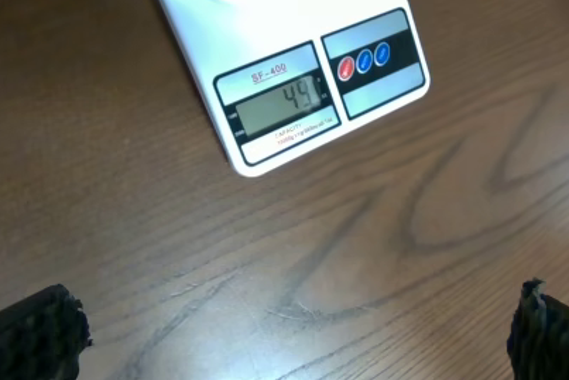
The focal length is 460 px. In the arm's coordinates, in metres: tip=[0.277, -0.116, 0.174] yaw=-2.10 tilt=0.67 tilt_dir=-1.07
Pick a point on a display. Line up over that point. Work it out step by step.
Display: at (290, 101)
Going straight down, the gripper lands at: (179, 244)
Gap right in the image ~ 0.060 m
Gap up in the image ~ 0.086 m
Image right, in the arm's axes = (cos(yaw), sin(yaw)) = (cos(-2.10), sin(-2.10)) = (-0.505, -0.863)
Image up, in the arm's axes = (-sin(yaw), cos(yaw)) = (0.863, -0.505)
Move = gap right * image right + gap up * image up = 0.060 * (-0.505, -0.863) + 0.086 * (0.863, -0.505) = (0.044, -0.095) m
New position = tip + move = (0.277, -0.116) + (0.044, -0.095) = (0.321, -0.211) m
Distance to move = sqrt(0.044**2 + (-0.095)**2) = 0.105 m
Already lined up (within 0.02 m)? 0.105 >= 0.02, so no
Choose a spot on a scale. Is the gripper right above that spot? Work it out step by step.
Scale: at (295, 34)
Going straight down, the gripper lands at: (179, 244)
Gap right in the image ~ 0.060 m
Gap up in the image ~ 0.125 m
Image right, in the arm's axes = (cos(yaw), sin(yaw)) = (cos(-2.10), sin(-2.10)) = (-0.505, -0.863)
Image up, in the arm's axes = (-sin(yaw), cos(yaw)) = (0.863, -0.505)
Move = gap right * image right + gap up * image up = 0.060 * (-0.505, -0.863) + 0.125 * (0.863, -0.505) = (0.078, -0.115) m
New position = tip + move = (0.277, -0.116) + (0.078, -0.115) = (0.355, -0.231) m
Distance to move = sqrt(0.078**2 + (-0.115)**2) = 0.139 m
Lined up (within 0.02 m)? 0.139 >= 0.02, so no
